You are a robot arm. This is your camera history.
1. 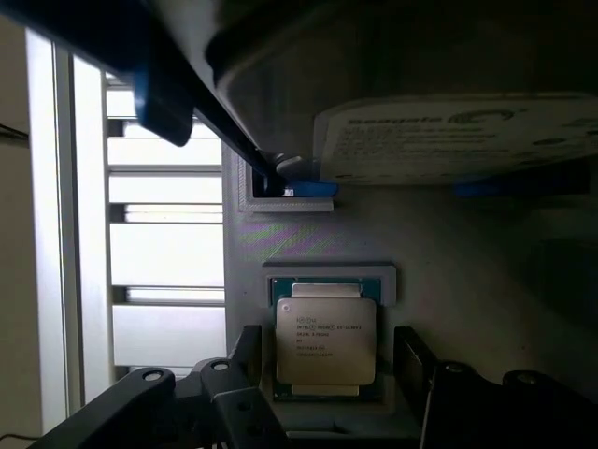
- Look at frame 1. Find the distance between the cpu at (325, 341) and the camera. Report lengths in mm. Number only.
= 150
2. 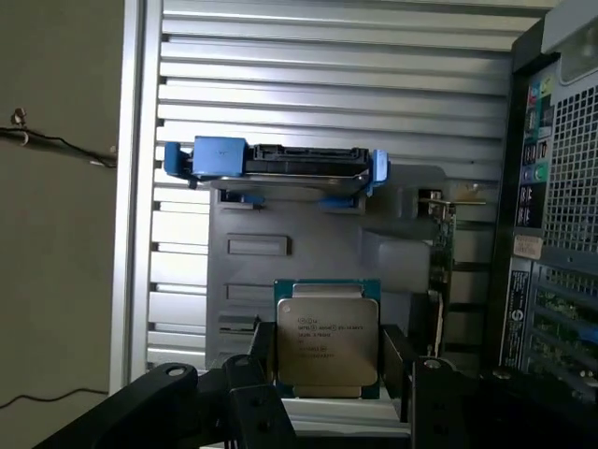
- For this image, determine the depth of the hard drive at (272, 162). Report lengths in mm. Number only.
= 190
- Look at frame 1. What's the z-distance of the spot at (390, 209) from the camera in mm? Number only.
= 160
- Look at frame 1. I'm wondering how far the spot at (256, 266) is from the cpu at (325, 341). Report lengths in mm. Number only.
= 44
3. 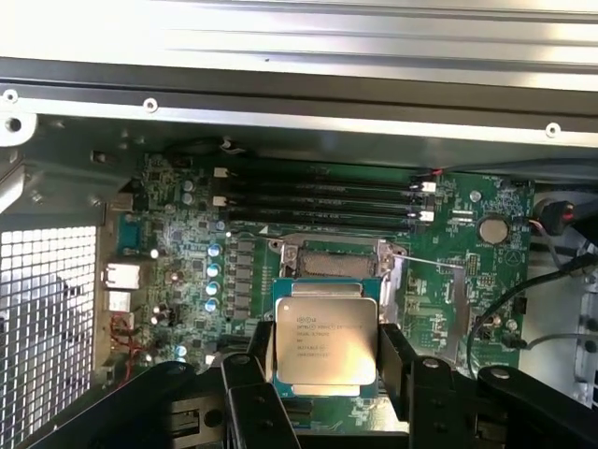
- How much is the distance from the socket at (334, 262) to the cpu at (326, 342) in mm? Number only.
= 135
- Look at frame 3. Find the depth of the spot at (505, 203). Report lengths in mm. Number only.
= 277
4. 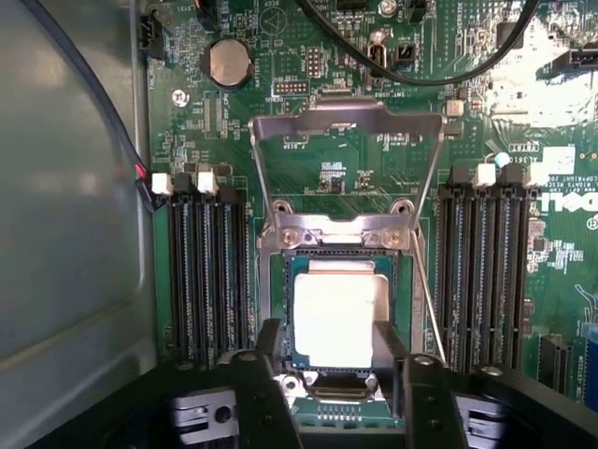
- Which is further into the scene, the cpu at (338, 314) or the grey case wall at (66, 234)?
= cpu
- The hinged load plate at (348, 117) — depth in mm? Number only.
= 112
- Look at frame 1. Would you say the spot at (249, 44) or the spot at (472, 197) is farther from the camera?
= spot at (472, 197)
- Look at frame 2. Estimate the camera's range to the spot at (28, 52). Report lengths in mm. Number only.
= 1163
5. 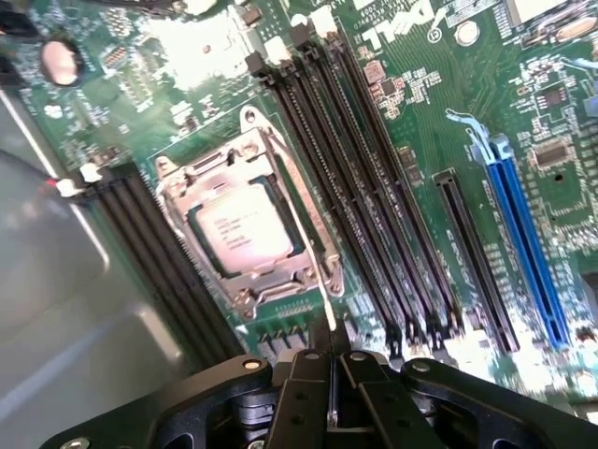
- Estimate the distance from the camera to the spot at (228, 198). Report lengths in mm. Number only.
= 183
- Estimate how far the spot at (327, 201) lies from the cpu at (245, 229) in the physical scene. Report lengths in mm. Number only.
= 45
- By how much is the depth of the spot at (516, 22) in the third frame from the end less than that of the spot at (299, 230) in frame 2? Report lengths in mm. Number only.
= 218
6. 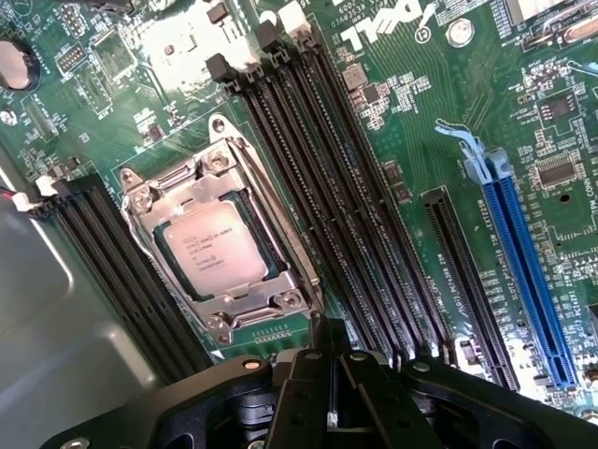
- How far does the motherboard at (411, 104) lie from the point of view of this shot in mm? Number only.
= 131
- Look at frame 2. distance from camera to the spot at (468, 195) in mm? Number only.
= 220
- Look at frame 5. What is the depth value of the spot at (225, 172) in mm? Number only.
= 179
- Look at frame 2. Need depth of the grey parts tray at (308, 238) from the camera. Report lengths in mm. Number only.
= 337
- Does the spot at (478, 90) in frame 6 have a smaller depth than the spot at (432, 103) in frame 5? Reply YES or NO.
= YES
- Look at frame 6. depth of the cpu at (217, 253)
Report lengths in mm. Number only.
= 168
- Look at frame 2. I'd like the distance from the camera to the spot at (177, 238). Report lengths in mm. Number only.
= 348
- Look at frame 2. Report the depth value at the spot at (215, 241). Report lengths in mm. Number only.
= 339
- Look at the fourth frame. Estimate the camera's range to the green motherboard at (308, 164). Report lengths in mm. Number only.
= 171
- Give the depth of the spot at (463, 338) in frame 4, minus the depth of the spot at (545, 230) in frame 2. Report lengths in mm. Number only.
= -111
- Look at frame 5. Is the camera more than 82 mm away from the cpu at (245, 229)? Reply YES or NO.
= YES
